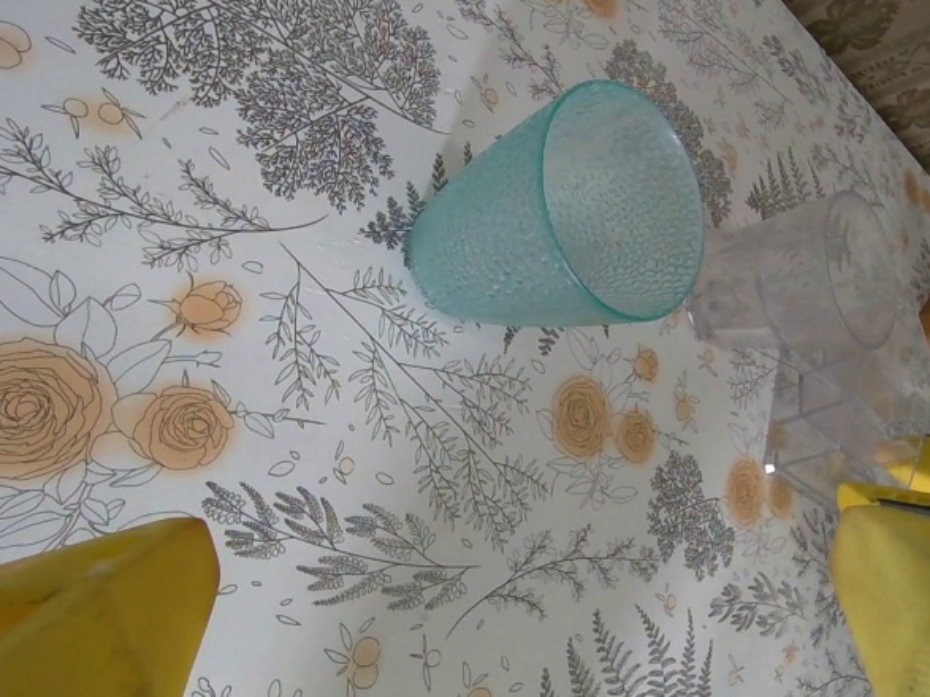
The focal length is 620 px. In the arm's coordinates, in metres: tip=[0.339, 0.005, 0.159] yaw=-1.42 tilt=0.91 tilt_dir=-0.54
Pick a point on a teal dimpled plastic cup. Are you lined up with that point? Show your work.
Teal dimpled plastic cup: at (571, 225)
Where the gripper would land if lowered straight down: (249, 494)
Error right in the picture ≈ 0.110 m
Error up in the picture ≈ 0.105 m
Picture right, in the arm's axes = (cos(yaw), sin(yaw)) = (cos(-1.42), sin(-1.42)) = (0.150, -0.989)
Picture up, in the arm's axes = (-sin(yaw), cos(yaw)) = (0.989, 0.150)
Move = error right × picture right + error up × picture up = 0.110 × (0.150, -0.989) + 0.105 × (0.989, 0.150) = (0.120, -0.093) m
Goal = tip + move = (0.339, 0.005) + (0.120, -0.093) = (0.459, -0.088) m
Length of the move = √(0.120² + (-0.093)²) = 0.152 m
Lined up (within 0.02 m)? 0.152 ≥ 0.02, so no
